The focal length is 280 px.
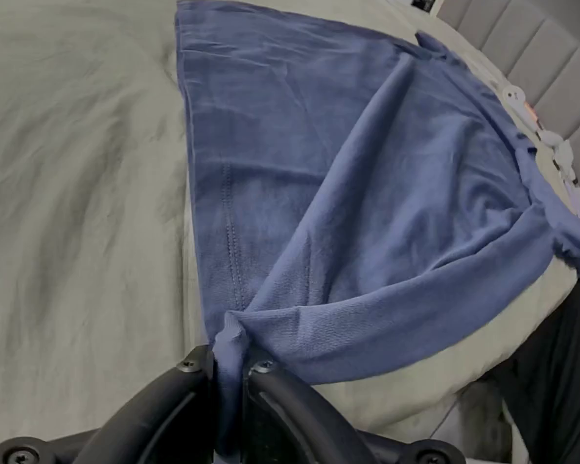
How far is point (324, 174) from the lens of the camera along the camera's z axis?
0.576ft

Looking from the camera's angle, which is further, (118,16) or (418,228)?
(118,16)

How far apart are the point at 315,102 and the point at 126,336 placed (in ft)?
0.703

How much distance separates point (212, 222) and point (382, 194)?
0.114 m

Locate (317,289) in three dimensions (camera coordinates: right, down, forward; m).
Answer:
(0.013, 0.027, 0.130)

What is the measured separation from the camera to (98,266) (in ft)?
0.355

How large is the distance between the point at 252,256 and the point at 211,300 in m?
0.030

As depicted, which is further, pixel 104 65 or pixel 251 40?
pixel 251 40

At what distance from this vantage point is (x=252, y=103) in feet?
0.625

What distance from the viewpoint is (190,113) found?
16.4cm

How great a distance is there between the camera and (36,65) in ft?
0.496

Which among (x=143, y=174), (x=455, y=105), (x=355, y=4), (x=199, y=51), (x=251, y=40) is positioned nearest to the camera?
(x=143, y=174)

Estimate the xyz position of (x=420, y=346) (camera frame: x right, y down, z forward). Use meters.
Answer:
(0.078, 0.065, 0.145)

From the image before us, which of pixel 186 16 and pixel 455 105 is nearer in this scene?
pixel 186 16

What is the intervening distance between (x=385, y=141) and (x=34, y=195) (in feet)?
0.819

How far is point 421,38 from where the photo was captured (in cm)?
44.7

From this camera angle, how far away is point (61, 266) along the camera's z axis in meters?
0.101

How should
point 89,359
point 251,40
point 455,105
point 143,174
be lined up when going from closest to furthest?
point 89,359, point 143,174, point 251,40, point 455,105

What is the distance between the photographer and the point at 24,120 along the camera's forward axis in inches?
4.88

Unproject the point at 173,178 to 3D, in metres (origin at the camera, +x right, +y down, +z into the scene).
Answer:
(-0.062, -0.029, 0.138)

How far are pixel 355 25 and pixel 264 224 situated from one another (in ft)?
1.499

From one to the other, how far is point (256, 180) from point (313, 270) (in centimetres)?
6.0

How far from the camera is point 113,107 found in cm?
15.1
